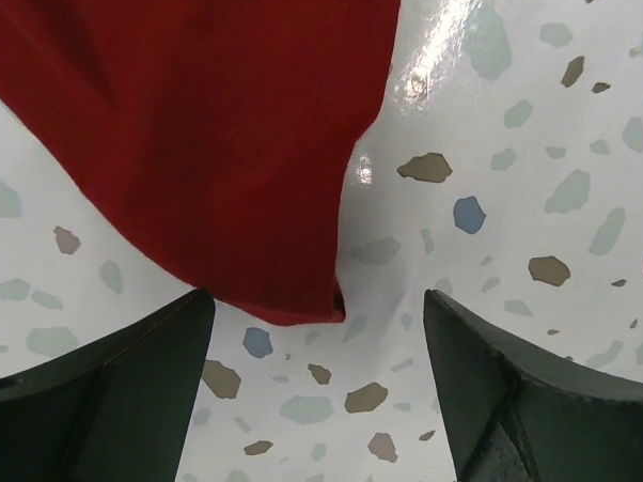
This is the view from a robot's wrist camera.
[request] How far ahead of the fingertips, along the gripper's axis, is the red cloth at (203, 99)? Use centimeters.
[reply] 3.9cm
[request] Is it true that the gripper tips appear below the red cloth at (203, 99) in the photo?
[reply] yes
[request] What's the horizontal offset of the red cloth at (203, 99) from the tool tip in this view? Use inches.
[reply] 1.4in left
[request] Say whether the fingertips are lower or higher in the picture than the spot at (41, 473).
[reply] higher
